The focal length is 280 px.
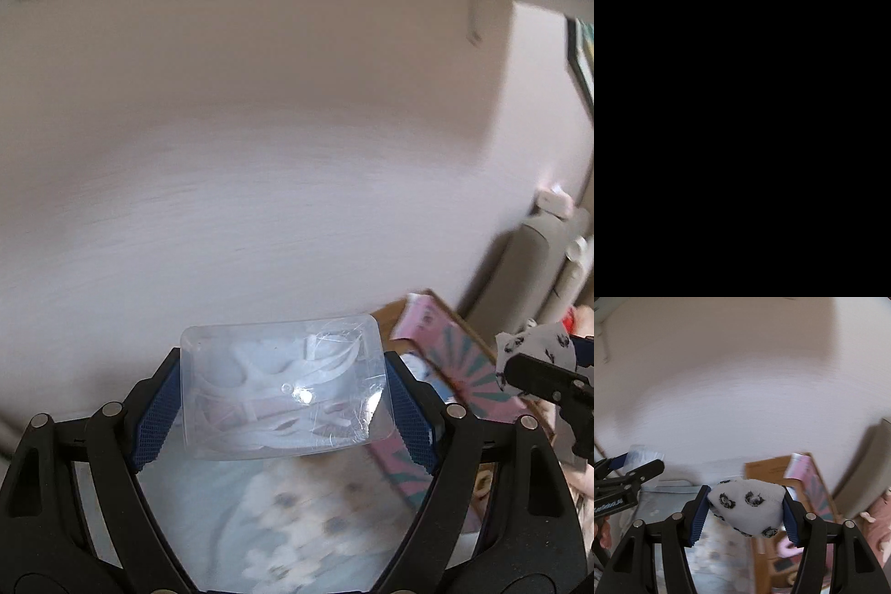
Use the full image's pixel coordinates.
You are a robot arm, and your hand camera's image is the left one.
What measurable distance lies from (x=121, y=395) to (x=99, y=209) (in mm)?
234

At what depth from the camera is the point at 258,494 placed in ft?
0.913

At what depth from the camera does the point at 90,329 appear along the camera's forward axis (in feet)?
0.699

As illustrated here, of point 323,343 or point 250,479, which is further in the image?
point 250,479

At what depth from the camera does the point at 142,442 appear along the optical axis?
0.229 ft

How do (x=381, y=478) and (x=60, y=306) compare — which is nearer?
(x=60, y=306)

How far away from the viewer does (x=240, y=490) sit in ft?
0.913

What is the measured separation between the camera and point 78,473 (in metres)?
0.236

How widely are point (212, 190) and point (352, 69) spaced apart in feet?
0.521

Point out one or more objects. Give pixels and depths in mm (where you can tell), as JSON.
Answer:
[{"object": "floral cloth", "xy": [295, 516], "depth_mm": 261}, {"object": "clear plastic box", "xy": [280, 389]}]

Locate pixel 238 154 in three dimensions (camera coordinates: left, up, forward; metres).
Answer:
(0.041, 0.104, 0.182)

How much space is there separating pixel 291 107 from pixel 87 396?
37.4cm

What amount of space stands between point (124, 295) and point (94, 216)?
7.8 cm

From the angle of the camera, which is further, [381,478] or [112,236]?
[381,478]

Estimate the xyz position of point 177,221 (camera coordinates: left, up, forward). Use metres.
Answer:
(0.091, 0.058, 0.195)

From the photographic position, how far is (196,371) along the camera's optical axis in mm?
114

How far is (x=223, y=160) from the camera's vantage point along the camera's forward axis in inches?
7.09

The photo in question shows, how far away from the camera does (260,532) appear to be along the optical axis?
240 mm
